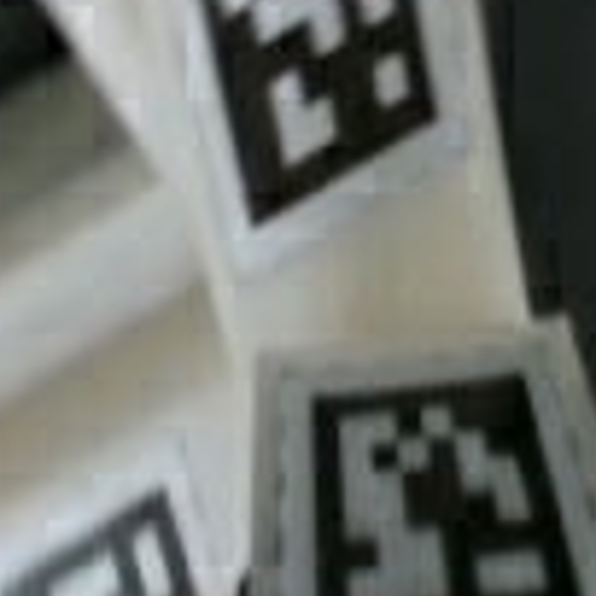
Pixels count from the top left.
- From this vantage point, how far off is pixel (x=587, y=2)? Tell me briefly.
- Measured from the camera, pixel (x=587, y=2) is 187 mm away.
- How far is pixel (x=575, y=312) away from pixel (x=587, y=2)? Tell me briefly.
- In the real scene, pixel (x=575, y=312) and pixel (x=587, y=2) are separated by 41 mm, point to point.
- What is the depth value of pixel (x=552, y=265)? Tell me briefly.
- Along the camera's viewing axis, pixel (x=552, y=265) is 203 mm out.
- So how far away from us is pixel (x=587, y=277) in this picture? Tell me briefly.
- Relative to the camera, pixel (x=587, y=277) sits at a depth of 204 mm.
- Need depth of pixel (x=575, y=312) from the camera. Tell me briefly.
- The estimated depth of pixel (x=575, y=312) from the camera is 206 mm.
- Tell me how far into the scene pixel (x=8, y=61) sits, measured from the camera. Tell me briefly.
- From the lens, pixel (x=8, y=61) is about 195 mm away.
